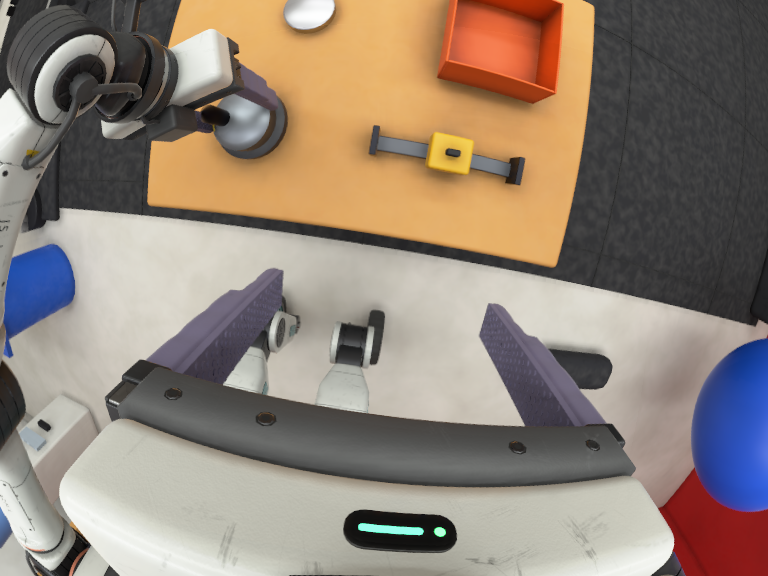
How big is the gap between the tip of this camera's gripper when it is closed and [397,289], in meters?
1.11

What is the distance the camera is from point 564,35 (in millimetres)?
341

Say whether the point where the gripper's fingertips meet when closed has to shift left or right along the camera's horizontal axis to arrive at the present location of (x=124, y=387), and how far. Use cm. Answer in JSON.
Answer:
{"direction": "left", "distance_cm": 7.5}

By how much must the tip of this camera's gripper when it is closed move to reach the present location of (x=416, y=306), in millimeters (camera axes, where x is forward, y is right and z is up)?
(1127, 129, -63)

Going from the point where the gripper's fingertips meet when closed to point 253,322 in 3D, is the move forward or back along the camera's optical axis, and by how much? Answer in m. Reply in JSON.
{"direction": "back", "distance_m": 0.051}

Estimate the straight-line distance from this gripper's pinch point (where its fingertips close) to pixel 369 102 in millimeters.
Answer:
305

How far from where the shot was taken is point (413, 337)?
1.38 meters

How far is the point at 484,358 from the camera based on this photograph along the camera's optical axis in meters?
1.41

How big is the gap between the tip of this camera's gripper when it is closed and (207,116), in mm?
295

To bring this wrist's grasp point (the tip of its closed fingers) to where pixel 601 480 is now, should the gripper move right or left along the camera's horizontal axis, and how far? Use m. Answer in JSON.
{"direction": "right", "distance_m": 0.051}

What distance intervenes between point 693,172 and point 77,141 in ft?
10.00

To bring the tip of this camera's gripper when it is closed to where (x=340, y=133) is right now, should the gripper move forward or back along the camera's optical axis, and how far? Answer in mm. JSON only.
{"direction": "forward", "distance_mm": 192}

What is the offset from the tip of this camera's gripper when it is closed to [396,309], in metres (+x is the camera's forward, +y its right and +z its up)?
(1.132, 0.049, -0.075)

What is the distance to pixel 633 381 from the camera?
1.47m

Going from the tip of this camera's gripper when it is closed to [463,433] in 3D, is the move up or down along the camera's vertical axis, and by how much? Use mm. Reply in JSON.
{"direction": "down", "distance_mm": 24}

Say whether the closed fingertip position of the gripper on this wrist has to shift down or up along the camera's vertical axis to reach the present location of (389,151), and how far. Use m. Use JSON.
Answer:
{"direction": "up", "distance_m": 0.181}

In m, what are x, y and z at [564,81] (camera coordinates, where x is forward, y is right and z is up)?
(0.365, 0.254, 0.291)

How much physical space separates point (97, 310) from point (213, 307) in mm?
1933

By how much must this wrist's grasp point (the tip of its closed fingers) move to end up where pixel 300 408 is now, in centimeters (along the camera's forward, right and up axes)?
(-13.5, -2.0, -1.8)

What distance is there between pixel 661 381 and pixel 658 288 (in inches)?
26.06
